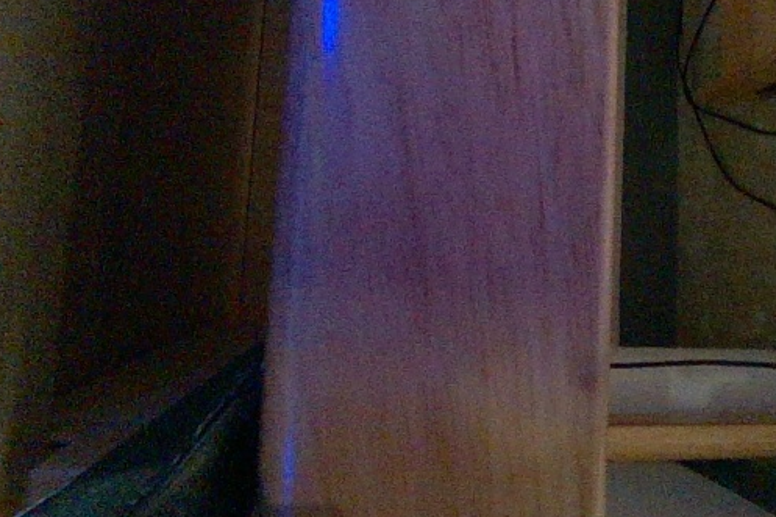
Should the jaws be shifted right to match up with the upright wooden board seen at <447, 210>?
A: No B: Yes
A

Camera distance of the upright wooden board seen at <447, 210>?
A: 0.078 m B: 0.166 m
A

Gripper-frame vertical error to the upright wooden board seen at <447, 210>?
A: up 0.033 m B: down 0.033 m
A

